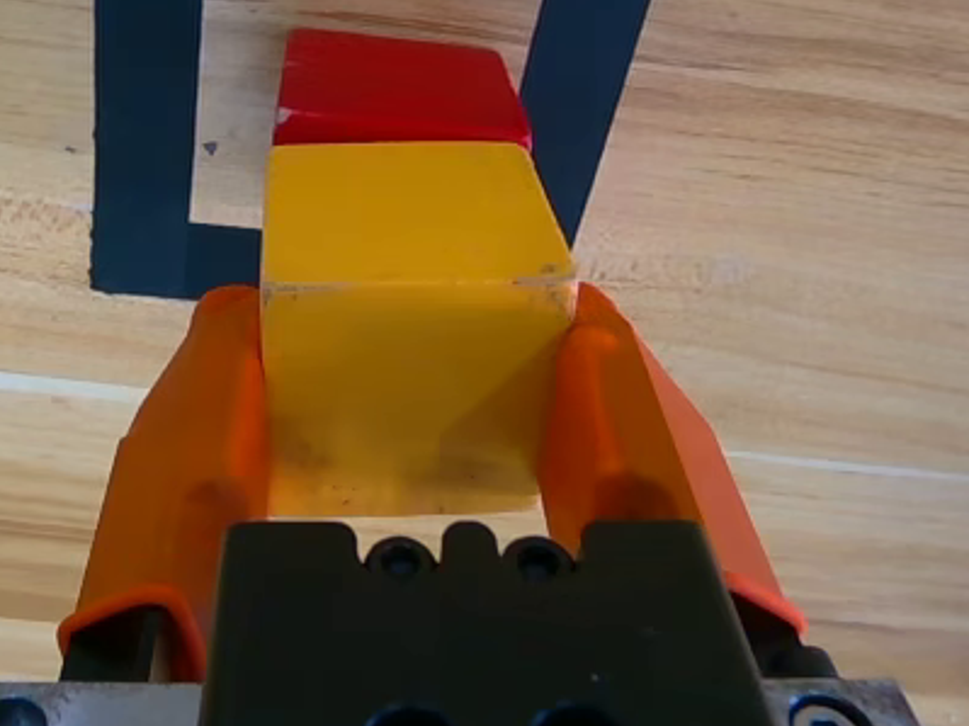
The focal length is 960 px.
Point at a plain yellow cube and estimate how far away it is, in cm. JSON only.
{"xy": [418, 285], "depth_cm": 12.1}
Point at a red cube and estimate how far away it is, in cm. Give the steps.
Pixel: (353, 86)
Endpoints: (283, 87), (514, 91)
Apparent size = sqrt((514 - 283)^2 + (91 - 87)^2) = 231 px
Real size: about 4.0 cm
Distance = focal length * real size / apparent size = 960 * 4.0 / 231 = 16.6 cm
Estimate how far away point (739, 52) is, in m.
0.182
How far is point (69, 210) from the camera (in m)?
0.200
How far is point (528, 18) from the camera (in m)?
0.178
